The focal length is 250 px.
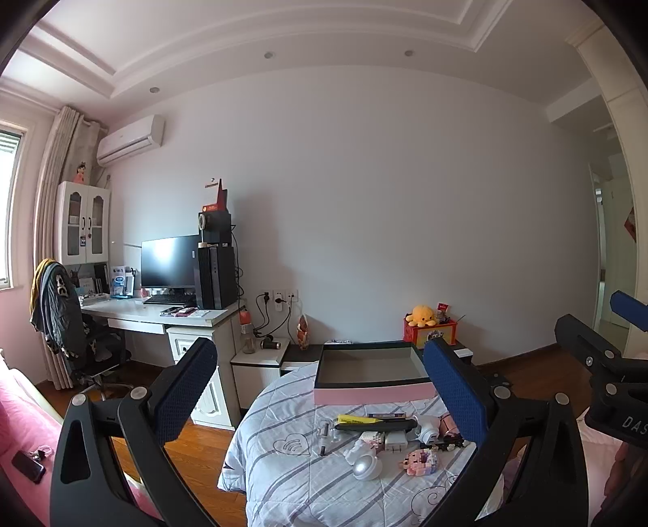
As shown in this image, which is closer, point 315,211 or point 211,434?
point 211,434

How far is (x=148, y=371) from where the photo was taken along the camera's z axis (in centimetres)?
174.2

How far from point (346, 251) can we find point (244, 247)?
2.297 ft

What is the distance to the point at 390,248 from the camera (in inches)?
64.50

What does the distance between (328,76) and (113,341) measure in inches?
103.15

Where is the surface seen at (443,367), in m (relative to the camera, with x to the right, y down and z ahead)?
(0.054, 0.043, 0.092)

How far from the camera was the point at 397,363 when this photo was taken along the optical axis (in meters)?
0.681

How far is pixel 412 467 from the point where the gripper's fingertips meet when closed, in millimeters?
339

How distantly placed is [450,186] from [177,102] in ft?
8.100

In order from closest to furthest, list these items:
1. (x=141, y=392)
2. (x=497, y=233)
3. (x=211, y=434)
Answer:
(x=141, y=392) → (x=211, y=434) → (x=497, y=233)

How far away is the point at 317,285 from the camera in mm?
1674

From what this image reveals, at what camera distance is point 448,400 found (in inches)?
3.25

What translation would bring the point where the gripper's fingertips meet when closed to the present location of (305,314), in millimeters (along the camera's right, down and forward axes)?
(-91, 290, 1558)

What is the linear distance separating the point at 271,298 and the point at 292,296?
0.147 metres

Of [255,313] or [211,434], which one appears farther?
[255,313]

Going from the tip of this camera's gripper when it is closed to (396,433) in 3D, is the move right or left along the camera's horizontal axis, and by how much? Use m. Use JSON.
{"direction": "right", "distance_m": 0.141}

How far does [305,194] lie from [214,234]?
0.659 metres

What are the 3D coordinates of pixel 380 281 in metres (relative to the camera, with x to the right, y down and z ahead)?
(0.419, 0.096, 1.651)

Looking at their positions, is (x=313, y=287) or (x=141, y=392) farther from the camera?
(x=313, y=287)

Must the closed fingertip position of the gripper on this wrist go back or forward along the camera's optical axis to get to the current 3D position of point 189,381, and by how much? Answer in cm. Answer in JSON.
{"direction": "back", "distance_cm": 4.6}

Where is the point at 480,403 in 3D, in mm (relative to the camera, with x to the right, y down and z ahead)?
(55, 47, 62)

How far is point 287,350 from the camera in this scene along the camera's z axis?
157.6cm

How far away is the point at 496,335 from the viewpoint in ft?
5.327

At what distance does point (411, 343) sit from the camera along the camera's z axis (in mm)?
708

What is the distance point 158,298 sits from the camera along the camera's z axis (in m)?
1.552

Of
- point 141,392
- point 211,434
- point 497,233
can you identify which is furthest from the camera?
point 497,233

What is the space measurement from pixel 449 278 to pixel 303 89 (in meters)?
1.822
